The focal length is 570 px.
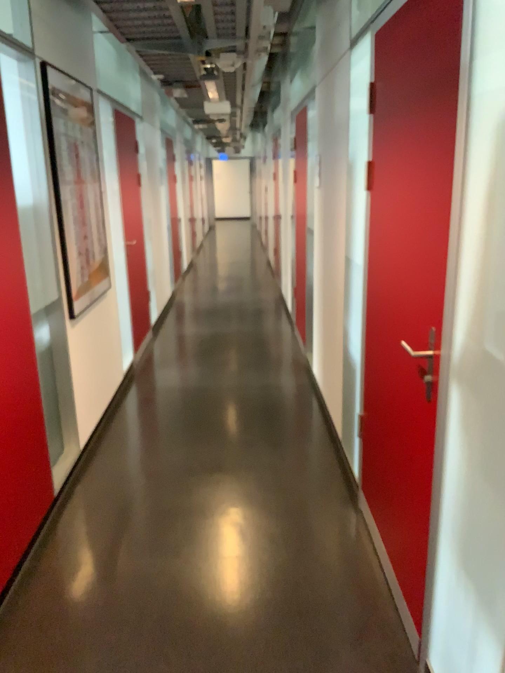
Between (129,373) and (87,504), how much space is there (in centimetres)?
199

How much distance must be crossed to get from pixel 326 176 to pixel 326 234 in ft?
1.11

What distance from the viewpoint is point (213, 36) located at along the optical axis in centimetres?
316

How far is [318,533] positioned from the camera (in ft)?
8.43

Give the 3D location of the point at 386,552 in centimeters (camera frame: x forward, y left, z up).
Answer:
(228, -54, -90)

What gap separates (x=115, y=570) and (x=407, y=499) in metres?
1.24

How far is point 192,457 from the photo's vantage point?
3.30 metres

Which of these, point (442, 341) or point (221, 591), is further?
point (221, 591)

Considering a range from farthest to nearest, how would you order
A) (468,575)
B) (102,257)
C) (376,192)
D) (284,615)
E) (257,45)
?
(102,257)
(257,45)
(376,192)
(284,615)
(468,575)

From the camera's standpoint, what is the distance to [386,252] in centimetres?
216

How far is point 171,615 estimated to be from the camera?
2107 millimetres

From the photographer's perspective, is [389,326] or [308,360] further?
[308,360]

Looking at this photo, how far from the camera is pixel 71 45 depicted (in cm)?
325

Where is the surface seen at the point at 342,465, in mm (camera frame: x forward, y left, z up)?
(3162, -504, -760)

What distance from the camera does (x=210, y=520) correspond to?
268cm

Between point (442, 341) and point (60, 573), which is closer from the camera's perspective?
point (442, 341)

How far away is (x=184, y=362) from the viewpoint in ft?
16.4

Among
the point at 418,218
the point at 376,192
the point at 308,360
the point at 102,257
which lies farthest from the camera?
the point at 308,360

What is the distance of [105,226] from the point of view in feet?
12.8

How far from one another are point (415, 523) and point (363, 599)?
19.9 inches

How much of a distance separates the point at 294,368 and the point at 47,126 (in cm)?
277

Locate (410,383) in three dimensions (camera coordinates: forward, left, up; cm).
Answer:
(189, -53, -18)

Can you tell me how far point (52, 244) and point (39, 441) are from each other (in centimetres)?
98
